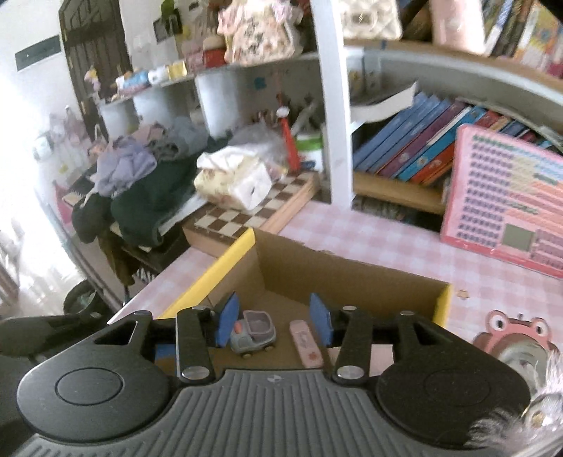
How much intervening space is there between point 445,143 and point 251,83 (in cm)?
64.7

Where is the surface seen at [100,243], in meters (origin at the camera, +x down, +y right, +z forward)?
(0.026, -0.482, 0.627)

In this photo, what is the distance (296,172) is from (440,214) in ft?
1.05

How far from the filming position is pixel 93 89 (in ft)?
4.64

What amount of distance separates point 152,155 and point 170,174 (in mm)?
99

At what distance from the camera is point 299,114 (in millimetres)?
583

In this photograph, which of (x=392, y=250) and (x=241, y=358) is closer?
(x=241, y=358)

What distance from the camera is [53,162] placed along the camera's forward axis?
1.66 meters

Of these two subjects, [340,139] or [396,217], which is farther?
[396,217]

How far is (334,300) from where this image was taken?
310 millimetres

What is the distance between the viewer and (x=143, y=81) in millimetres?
768

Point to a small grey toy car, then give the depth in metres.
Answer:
[254,333], 0.294 metres

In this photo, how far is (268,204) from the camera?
1.611 feet

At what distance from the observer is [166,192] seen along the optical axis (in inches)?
20.86

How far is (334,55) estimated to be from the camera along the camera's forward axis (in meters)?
0.35

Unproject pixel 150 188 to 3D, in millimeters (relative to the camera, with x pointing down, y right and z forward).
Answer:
(-103, -272, 543)

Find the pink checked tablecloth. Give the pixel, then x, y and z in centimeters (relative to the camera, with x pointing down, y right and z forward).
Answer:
[380,242], at (1.4, 19.1, 43.7)

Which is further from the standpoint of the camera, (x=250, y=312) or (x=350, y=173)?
(x=350, y=173)

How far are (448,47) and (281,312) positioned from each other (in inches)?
18.65
